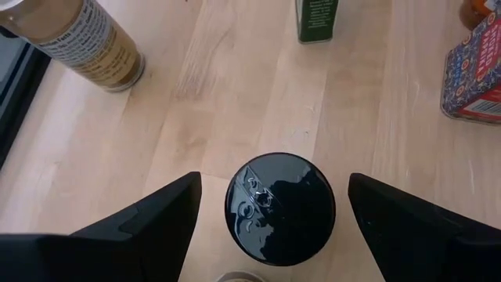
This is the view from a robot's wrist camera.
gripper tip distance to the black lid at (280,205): 1.2 cm
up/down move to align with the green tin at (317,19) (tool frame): up: 8.0 cm
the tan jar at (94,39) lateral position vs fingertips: left: 13.4 cm
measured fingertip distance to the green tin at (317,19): 16.4 cm
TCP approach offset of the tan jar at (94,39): 11.5 cm
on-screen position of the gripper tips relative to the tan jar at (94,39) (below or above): below
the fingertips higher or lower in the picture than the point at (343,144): lower
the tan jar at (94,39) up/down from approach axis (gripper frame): up: 6.5 cm
